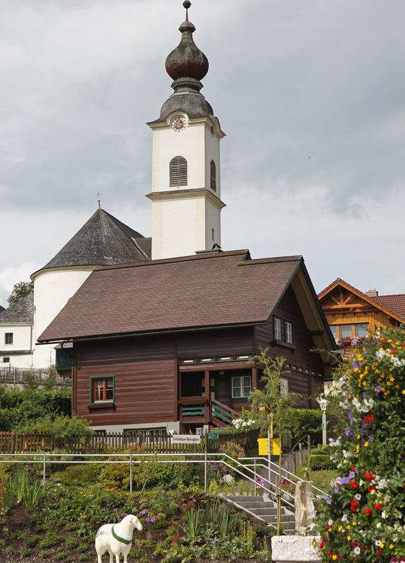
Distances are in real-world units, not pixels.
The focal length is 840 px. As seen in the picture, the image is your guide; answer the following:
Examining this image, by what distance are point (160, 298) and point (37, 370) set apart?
21.9 m

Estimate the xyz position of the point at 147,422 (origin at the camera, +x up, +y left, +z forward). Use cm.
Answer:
(-571, 223, 3412)

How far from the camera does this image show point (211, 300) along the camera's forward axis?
34.4m

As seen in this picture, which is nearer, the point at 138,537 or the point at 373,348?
the point at 373,348

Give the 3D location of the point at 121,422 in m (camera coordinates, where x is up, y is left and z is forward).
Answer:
(-5.82, 3.35, 34.63)

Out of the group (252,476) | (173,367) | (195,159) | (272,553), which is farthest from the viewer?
(195,159)

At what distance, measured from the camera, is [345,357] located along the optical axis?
40.5 feet

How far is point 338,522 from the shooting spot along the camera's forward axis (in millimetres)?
9406

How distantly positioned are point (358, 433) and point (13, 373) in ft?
146

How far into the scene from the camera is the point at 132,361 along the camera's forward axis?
35.0 metres

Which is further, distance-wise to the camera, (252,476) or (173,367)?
(173,367)

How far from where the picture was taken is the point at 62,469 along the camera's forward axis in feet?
72.5

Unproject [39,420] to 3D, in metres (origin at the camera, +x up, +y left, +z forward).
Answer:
(-5.89, 6.90, 35.63)

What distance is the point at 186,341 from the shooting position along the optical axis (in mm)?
34211

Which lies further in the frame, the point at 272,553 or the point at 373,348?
the point at 272,553

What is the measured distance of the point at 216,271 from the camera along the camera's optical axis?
3665 centimetres

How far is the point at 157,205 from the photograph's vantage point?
6680 cm

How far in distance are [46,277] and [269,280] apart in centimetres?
3035

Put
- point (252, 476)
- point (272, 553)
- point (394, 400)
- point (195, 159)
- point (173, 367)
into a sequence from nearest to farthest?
point (394, 400) → point (272, 553) → point (252, 476) → point (173, 367) → point (195, 159)

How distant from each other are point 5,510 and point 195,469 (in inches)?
189

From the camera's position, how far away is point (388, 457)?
9100mm

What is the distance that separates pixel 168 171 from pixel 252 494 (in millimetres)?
49477

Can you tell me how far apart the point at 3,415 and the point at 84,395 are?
11.2ft
